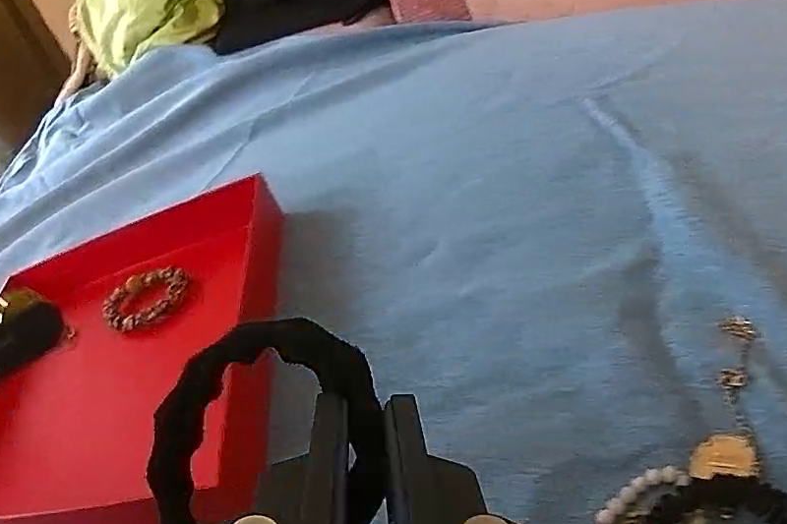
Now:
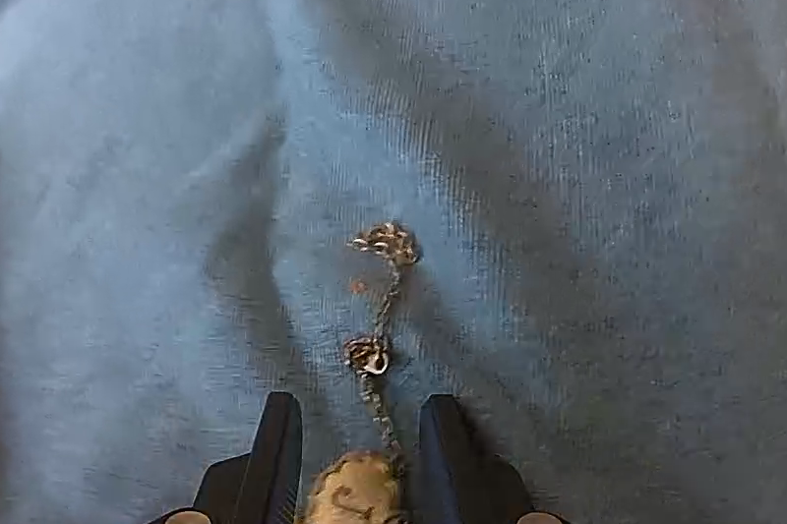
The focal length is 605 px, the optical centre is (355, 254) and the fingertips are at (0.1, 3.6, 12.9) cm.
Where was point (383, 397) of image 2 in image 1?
[738, 406]
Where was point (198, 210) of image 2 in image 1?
[596, 292]
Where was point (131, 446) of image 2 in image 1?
[524, 429]
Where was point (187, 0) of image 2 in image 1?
[557, 153]
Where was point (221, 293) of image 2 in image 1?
[625, 341]
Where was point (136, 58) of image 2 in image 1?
[512, 179]
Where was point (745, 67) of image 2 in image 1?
out of view
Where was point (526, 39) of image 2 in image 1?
out of view
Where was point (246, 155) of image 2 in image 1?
[632, 265]
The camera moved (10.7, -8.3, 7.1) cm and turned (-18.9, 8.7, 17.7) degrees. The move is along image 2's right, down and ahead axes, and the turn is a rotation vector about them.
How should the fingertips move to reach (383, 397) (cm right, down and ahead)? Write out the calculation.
Match in image 1: (738, 406)
Lens distortion: large, but it mostly cancels out here
Without the rotation = (738, 406) rotated by (18.9, -8.7, -17.7) degrees = (617, 102)
Disparity in y = 102 - 397 = -295 px
Pixels from centre = 102 - 254 = -152 px
Depth = (focal length * move down - pixels from centre * move ahead) / disparity = (605 * (-8.3) - (-152) * 7.1) / (-295) = (-5021.5 - (-1079.2)) / (-295) = -3942.3 / (-295) = 13.4 cm
Right of the camera = (x - centre x) * depth / focal length = (383 - 355) * 13.4 / 605 = 0.6 cm
Down from the camera = (y - centre y) * depth / focal length = (397 - 254) * 13.4 / 605 = 3.2 cm
From the fingertips = (right, down, depth) - fingertips = (0.6, 3.2, 13.4) - (0.1, 3.6, 12.9) = (0.5, -0.4, 0.5) cm
Between the fingers? maybe
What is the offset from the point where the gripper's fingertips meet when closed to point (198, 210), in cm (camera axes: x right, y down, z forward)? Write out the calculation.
Match in image 1: (596, 292)
Lens distortion: too large to triangulate
Depth by eye ≈ 19.0 cm
Right of the camera ≈ -5.1 cm
Down from the camera ≈ -1.4 cm
From the fingertips = (right, down, depth) - fingertips = (-5.1, -1.4, 19.0) - (0.1, 3.6, 12.9) = (-5.2, -5.0, 6.1) cm
Between the fingers? no
